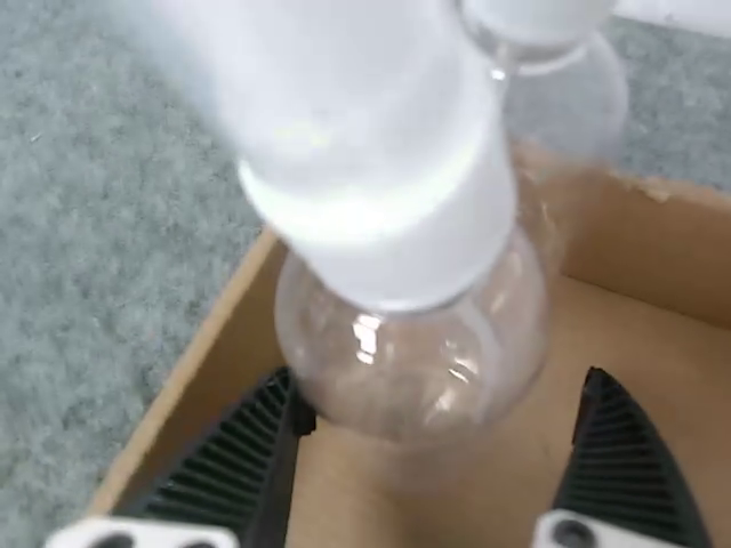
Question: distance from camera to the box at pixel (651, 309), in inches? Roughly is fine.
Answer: 7

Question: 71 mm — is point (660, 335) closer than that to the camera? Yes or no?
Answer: no

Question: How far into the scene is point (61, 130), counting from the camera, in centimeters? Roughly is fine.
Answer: 23

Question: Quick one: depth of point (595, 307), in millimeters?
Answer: 169

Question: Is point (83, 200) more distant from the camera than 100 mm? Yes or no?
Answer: yes

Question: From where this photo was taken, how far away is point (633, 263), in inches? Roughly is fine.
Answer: 6

